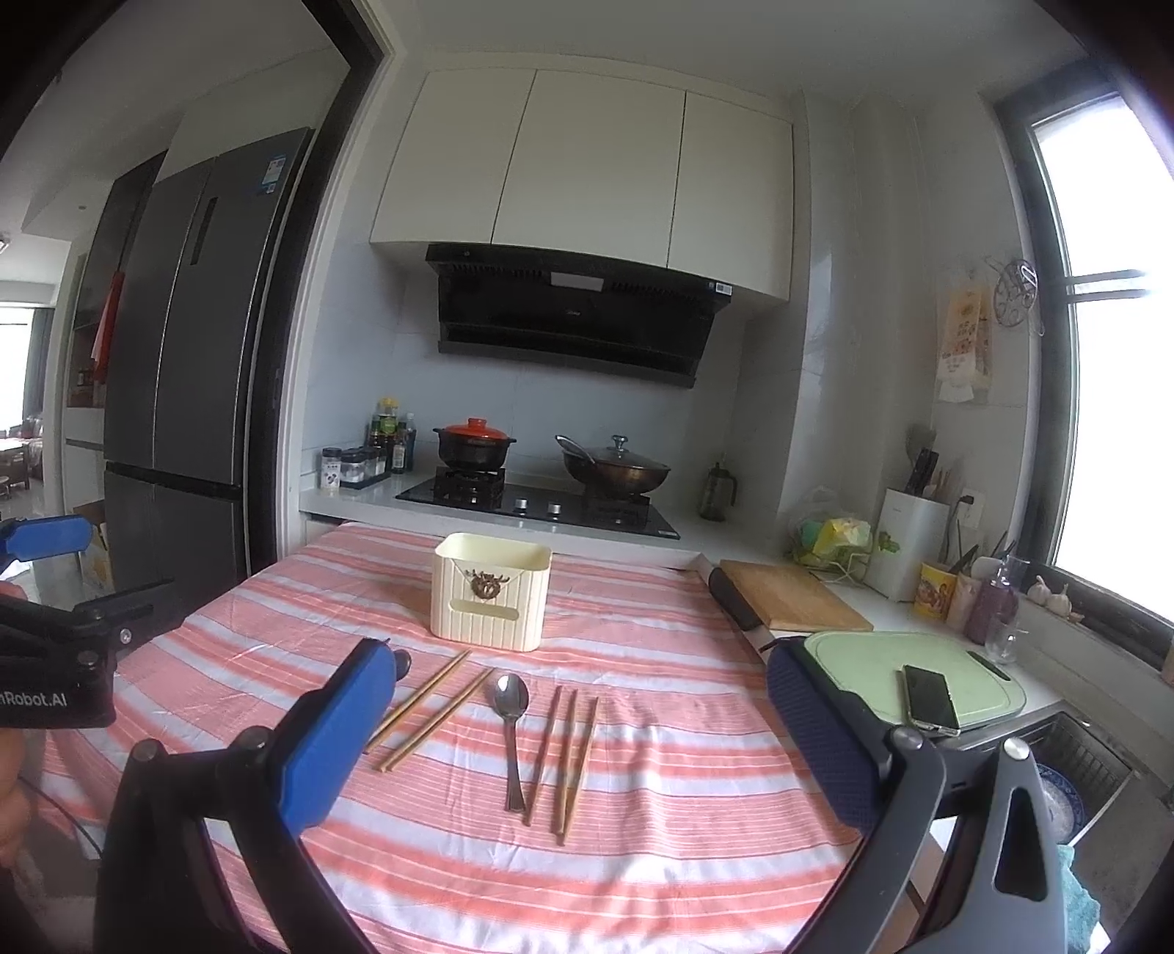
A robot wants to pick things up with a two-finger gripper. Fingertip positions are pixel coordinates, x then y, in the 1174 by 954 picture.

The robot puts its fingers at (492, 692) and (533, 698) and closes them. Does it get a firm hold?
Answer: Yes

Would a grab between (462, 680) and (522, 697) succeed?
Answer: No

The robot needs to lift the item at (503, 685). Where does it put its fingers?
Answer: [[487, 691], [537, 699]]

